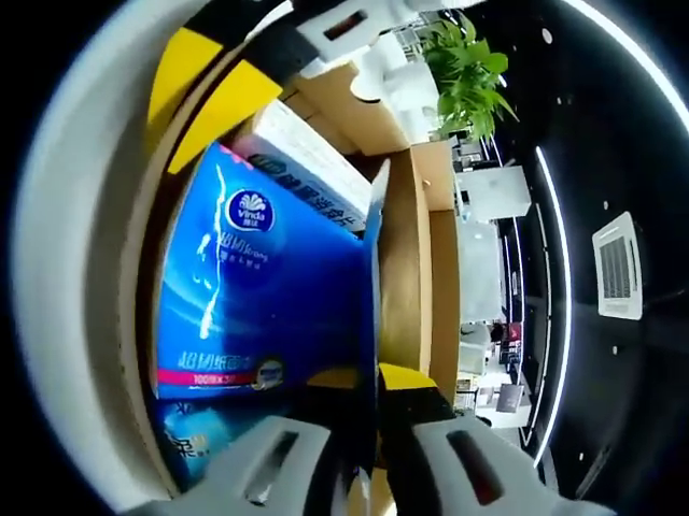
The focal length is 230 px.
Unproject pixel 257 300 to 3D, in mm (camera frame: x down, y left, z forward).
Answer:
(15, 40, 80)

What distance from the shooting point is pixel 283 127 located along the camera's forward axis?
3.41 inches

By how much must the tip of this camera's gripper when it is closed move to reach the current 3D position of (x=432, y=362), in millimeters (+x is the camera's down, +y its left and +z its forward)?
(82, -86, 152)

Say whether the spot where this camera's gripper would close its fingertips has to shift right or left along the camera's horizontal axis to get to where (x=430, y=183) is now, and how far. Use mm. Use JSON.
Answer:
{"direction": "right", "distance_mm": 71}

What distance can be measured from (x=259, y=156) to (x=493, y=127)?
619 millimetres

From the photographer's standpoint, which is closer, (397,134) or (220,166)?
(220,166)

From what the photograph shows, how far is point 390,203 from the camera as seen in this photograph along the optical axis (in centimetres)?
18.1

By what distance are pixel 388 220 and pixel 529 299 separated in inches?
220.96

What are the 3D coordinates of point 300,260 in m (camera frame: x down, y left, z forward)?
(-0.001, 0.028, 0.103)

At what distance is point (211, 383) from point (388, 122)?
7.60 inches

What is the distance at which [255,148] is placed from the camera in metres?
0.082

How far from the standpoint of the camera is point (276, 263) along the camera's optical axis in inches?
3.53

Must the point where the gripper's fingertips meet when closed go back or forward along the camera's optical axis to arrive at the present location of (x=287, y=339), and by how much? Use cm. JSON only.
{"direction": "back", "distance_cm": 3.6}

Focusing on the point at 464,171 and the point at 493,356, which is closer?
the point at 493,356

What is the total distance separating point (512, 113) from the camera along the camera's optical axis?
0.399 meters

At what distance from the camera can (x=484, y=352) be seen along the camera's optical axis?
6.341 ft

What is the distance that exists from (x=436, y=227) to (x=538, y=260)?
5130 millimetres

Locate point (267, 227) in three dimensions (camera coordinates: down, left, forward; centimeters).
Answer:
(-1.5, 3.8, 8.7)

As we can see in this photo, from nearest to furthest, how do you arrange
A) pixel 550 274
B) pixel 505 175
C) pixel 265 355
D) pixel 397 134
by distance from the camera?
pixel 265 355, pixel 397 134, pixel 550 274, pixel 505 175

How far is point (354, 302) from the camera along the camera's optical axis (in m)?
0.141

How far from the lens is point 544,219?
3.509 metres

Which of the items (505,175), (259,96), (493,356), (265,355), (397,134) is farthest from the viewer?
(505,175)

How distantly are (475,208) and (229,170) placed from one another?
17.492 ft

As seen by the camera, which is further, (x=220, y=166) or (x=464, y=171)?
(x=464, y=171)

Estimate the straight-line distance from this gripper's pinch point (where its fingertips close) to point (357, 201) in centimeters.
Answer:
9.7

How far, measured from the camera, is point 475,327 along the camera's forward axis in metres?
2.233

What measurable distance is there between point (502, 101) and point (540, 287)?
4966 mm
